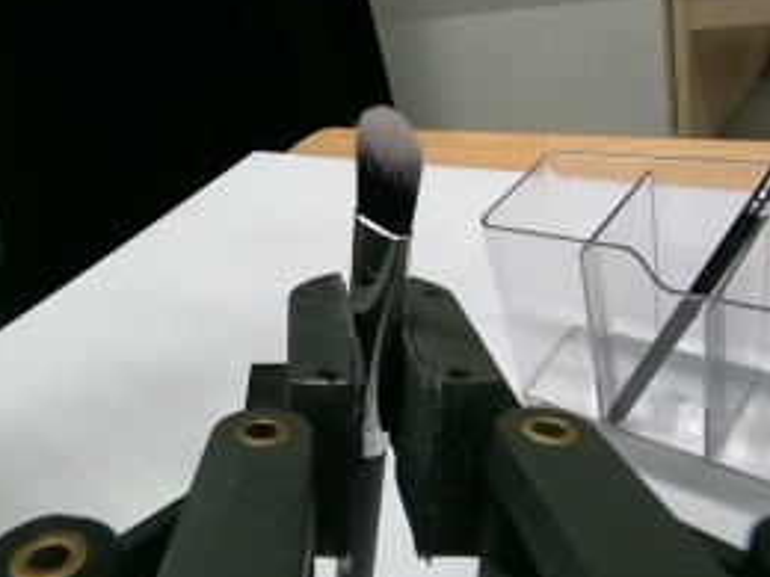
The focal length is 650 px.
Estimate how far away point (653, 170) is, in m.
0.25
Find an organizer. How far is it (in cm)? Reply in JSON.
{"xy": [762, 400], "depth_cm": 21.4}
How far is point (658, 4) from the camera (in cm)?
130.0
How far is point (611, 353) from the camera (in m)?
0.25
